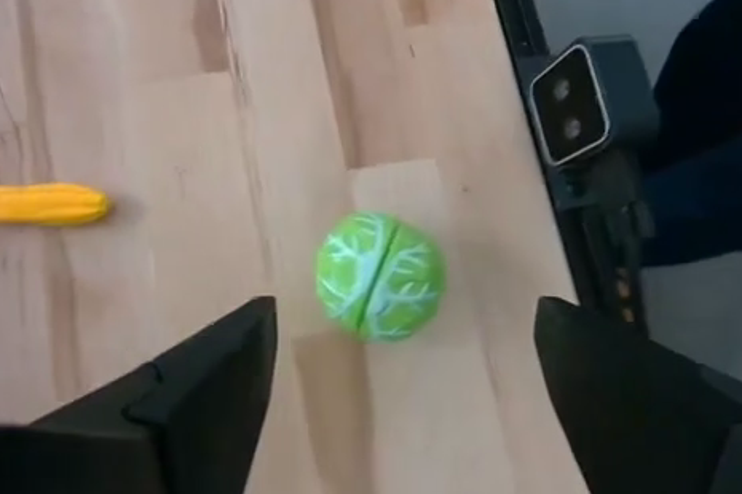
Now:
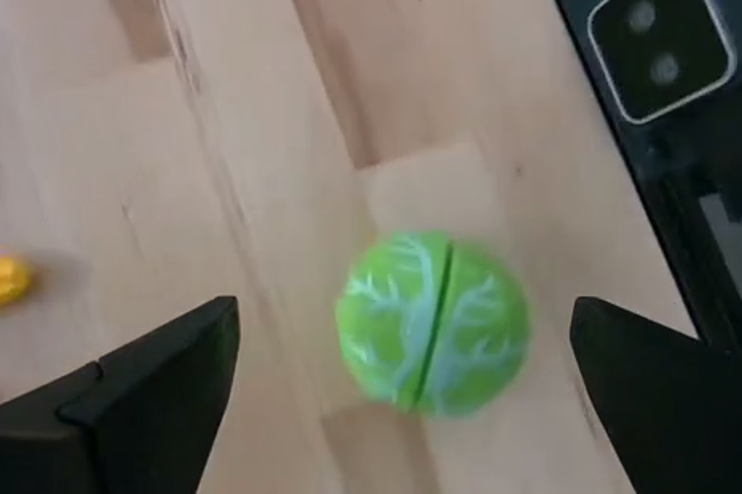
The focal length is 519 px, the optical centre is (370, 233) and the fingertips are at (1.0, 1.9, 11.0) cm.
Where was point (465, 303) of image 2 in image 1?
[399, 258]
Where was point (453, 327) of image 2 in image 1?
[389, 273]
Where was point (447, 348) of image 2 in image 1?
[383, 287]
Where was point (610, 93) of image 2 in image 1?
[541, 141]
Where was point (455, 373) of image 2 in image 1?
[387, 305]
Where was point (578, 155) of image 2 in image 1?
[513, 183]
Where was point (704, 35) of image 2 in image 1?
[594, 108]
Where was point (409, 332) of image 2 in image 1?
[359, 273]
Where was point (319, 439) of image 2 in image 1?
[290, 351]
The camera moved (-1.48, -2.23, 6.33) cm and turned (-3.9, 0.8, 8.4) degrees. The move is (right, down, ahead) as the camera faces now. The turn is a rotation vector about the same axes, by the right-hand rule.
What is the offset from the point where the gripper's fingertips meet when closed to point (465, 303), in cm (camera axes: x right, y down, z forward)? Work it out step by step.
Match in image 1: (399, 258)
Lens distortion: small
With the camera's turn undone = (399, 258) rotated by (3.9, -0.8, -8.4) degrees = (392, 219)
Disparity in y = 219 − 303 = -84 px
Pixels from centre = 219 − 233 = -14 px
Depth = (focal length × move down − pixels from centre × move ahead) / disparity = (519 × (-2.23) − (-14) × 6.33) / (-84) = (-1157.37 − (-88.62)) / (-84) = -1068.75 / (-84) = 12.7 cm
Right of the camera = (x − centre x) × depth / focal length = (465 − 370) × 12.7 / 519 = 2.3 cm
Down from the camera = (y − centre y) × depth / focal length = (303 − 233) × 12.7 / 519 = 1.7 cm
Offset = (right, down, depth) − fingertips = (2.3, 1.7, 12.7) − (1.0, 1.9, 11.0) = (1.3, -0.2, 1.7) cm
Between the fingers? no
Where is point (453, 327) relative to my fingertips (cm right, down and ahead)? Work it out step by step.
Match in image 1: (389, 273)
Lens distortion: small
With the camera's turn undone = (389, 273) rotated by (3.9, -0.8, -8.4) degrees = (385, 235)
Disparity in y = 235 − 327 = -92 px
Pixels from centre = 235 − 233 = 2 px
Depth = (focal length × move down − pixels from centre × move ahead) / disparity = (519 × (-2.23) − 2 × 6.33) / (-92) = (-1157.37 − 12.66) / (-92) = -1170.03 / (-92) = 12.7 cm
Right of the camera = (x − centre x) × depth / focal length = (453 − 370) × 12.7 / 519 = 2.0 cm
Down from the camera = (y − centre y) × depth / focal length = (327 − 233) × 12.7 / 519 = 2.3 cm
Offset = (right, down, depth) − fingertips = (2.0, 2.3, 12.7) − (1.0, 1.9, 11.0) = (1.0, 0.4, 1.7) cm
Between the fingers? no
